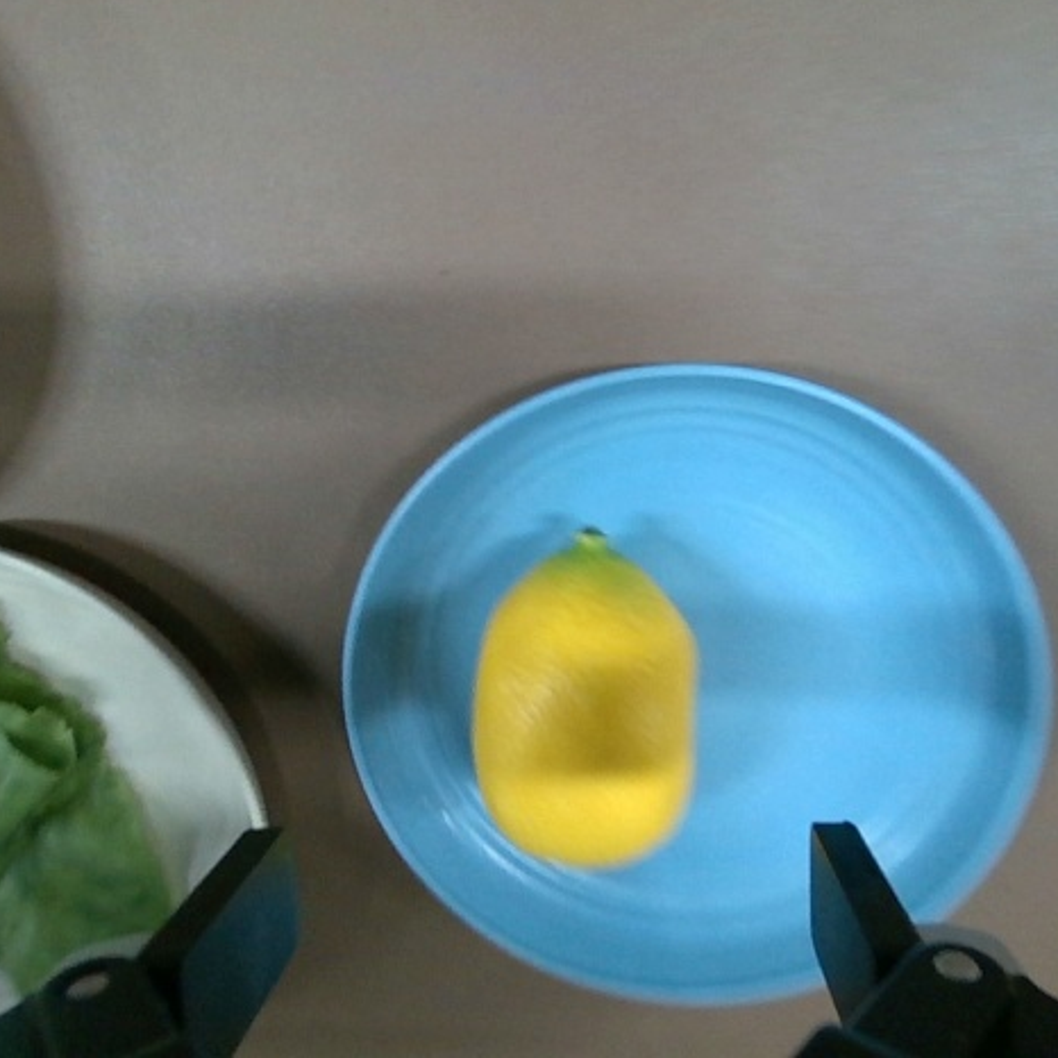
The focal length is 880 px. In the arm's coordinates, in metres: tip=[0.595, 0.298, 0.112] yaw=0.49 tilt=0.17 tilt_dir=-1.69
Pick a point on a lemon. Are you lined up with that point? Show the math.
Lemon: pixel (586, 709)
Going straight down, the gripper lands at: (584, 716)
Offset right in the image ~ 0.000 m
Offset up in the image ~ 0.001 m
Image right, in the arm's axes = (cos(yaw), sin(yaw)) = (cos(0.49), sin(0.49)) = (0.882, 0.471)
Image up, in the arm's axes = (-sin(yaw), cos(yaw)) = (-0.471, 0.882)
Move = offset right * image right + offset up * image up = 0.000 * (0.882, 0.471) + 0.001 * (-0.471, 0.882) = (0.000, 0.001) m
Target = tip + move = (0.595, 0.298) + (0.000, 0.001) = (0.595, 0.299) m
Distance to move = sqrt(0.000**2 + 0.001**2) = 0.001 m
Lined up (within 0.02 m)? 0.001 < 0.02, so yes
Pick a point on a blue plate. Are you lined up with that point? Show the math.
Blue plate: pixel (868, 627)
Going straight down, the gripper lands at: (584, 716)
Offset right in the image ~ 0.076 m
Offset up in the image ~ 0.004 m
Image right, in the arm's axes = (cos(yaw), sin(yaw)) = (cos(0.49), sin(0.49)) = (0.882, 0.471)
Image up, in the arm's axes = (-sin(yaw), cos(yaw)) = (-0.471, 0.882)
Move = offset right * image right + offset up * image up = 0.076 * (0.882, 0.471) + 0.004 * (-0.471, 0.882) = (0.065, 0.039) m
Target = tip + move = (0.595, 0.298) + (0.065, 0.039) = (0.660, 0.337) m
Distance to move = sqrt(0.065**2 + 0.039**2) = 0.076 m
Lined up (within 0.02 m)? 0.076 >= 0.02, so no
